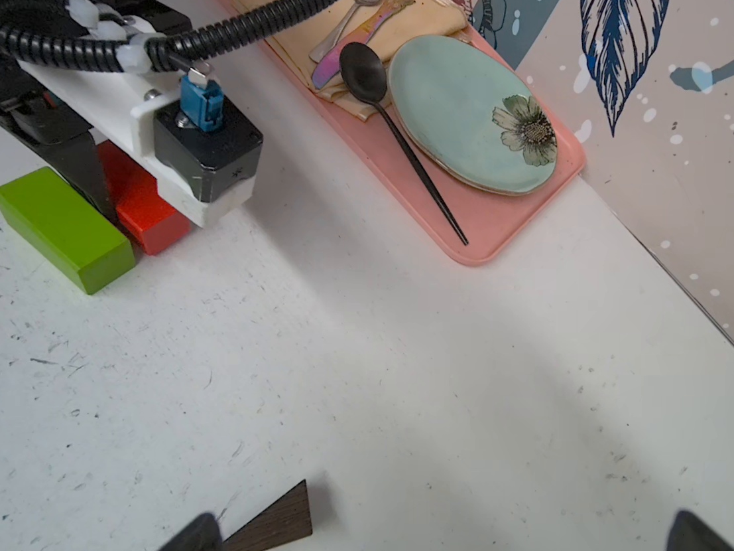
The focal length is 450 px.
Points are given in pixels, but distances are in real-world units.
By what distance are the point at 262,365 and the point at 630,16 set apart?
0.47 m

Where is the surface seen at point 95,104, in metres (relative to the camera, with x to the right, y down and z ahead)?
(-0.106, -0.064, 0.203)

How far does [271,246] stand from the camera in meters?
0.34

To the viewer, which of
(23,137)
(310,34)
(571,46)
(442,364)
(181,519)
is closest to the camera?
(23,137)

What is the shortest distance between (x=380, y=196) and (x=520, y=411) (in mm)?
204

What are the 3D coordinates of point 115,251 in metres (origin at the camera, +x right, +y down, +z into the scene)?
(-0.137, -0.013, 0.282)

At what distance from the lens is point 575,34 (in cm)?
47.4

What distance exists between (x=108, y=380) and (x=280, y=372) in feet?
0.29

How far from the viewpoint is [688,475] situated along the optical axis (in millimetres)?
352

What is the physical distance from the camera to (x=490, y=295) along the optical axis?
0.38m

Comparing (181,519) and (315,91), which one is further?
(315,91)

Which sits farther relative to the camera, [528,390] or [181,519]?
[528,390]

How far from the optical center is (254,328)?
1.018 feet

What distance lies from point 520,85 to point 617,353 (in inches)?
12.00

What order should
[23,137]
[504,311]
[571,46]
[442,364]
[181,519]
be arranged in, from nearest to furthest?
[23,137]
[181,519]
[442,364]
[504,311]
[571,46]

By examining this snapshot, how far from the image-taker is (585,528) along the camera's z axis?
0.31 meters

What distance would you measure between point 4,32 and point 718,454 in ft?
1.81

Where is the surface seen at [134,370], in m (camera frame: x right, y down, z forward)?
(-0.127, 0.050, 0.281)

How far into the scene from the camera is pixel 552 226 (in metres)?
0.44

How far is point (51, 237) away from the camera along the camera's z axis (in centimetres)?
27.3

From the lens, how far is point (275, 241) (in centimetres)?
34.4

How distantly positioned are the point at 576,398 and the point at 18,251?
394 millimetres

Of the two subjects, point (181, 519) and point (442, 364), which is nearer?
point (181, 519)
